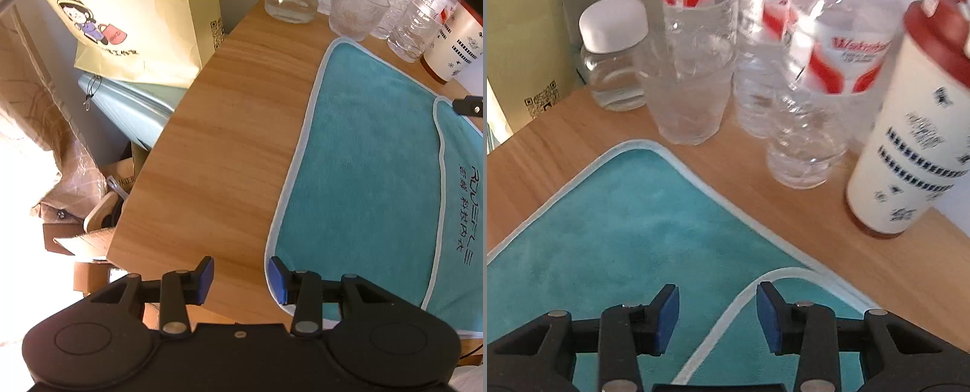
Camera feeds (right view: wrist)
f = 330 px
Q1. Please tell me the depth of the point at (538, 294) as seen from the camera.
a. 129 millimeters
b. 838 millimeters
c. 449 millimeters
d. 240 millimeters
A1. d.

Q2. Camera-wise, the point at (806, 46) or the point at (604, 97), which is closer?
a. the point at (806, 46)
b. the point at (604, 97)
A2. a.

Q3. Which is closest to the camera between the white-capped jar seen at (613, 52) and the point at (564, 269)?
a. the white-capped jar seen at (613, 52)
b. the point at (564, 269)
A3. b.

